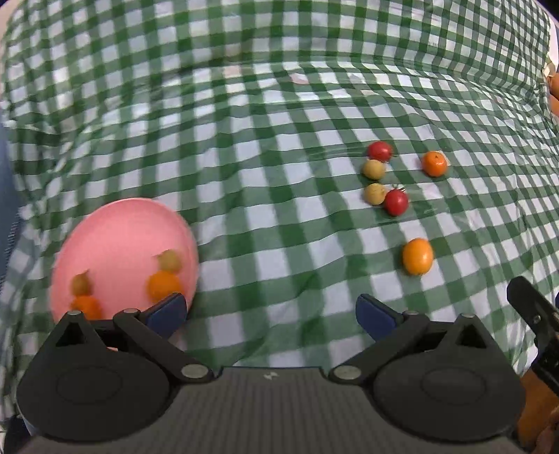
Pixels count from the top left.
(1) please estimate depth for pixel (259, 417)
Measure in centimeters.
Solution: 4.4 cm.
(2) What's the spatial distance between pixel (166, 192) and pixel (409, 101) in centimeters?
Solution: 46.9 cm.
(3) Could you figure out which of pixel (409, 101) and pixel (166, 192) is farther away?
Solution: Pixel (409, 101).
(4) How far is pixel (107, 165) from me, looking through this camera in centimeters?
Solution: 34.9 cm.
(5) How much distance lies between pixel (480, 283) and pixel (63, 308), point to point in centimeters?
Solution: 50.9 cm.
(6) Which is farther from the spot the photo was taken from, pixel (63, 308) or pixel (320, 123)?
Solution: Pixel (320, 123).
